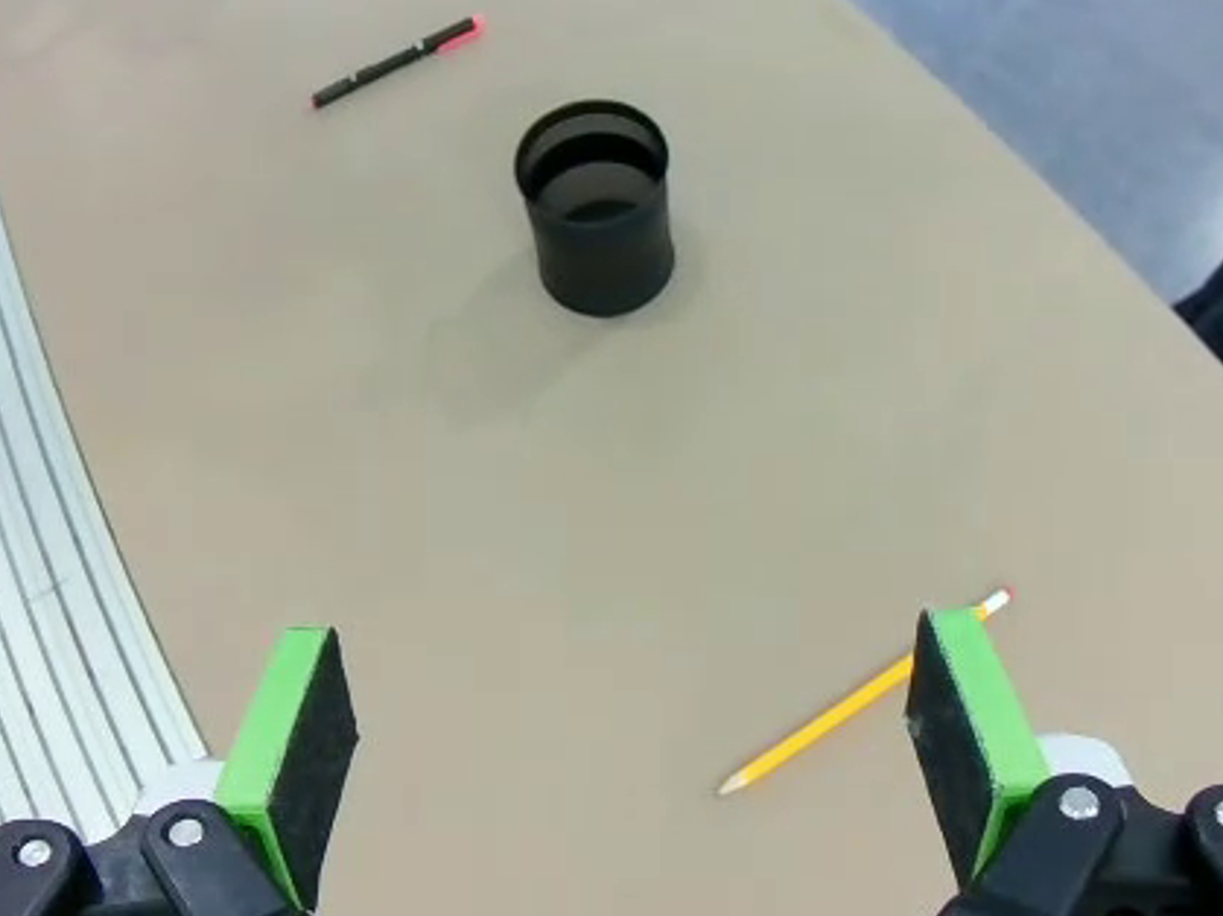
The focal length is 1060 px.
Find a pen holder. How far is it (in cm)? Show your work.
Location: (591, 158)
Edges: (587, 102), (600, 315)
Size in the image = √((600 - 587)² + (315 - 102)²) = 213 px
Physical size ≈ 12.2 cm
Depth = focal length × physical size / size in the image = 1060 × 12.2 / 213 = 60.7 cm
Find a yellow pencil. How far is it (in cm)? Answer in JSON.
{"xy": [777, 754], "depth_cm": 49.5}
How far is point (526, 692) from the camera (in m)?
0.53
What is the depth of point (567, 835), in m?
0.49
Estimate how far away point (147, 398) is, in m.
0.62
